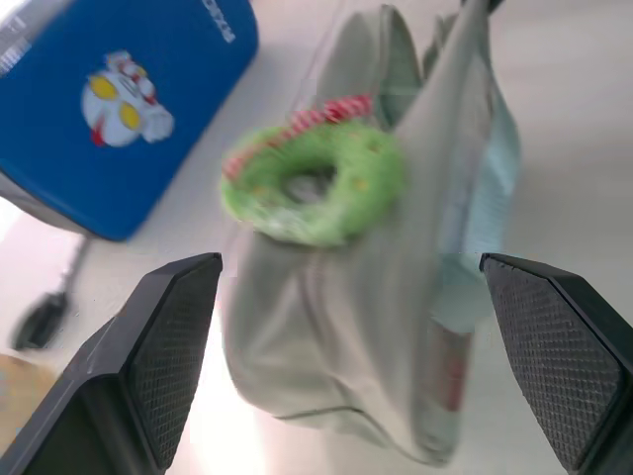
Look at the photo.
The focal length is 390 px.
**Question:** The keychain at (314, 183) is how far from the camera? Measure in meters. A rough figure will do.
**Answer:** 0.17 m

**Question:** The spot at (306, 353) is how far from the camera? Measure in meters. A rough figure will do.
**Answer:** 0.16 m

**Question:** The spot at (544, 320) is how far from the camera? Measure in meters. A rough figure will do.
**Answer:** 0.08 m

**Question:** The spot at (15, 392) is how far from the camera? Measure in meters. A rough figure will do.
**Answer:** 0.33 m

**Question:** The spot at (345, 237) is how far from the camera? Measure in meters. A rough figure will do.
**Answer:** 0.15 m

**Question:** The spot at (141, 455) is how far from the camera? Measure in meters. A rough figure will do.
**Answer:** 0.06 m

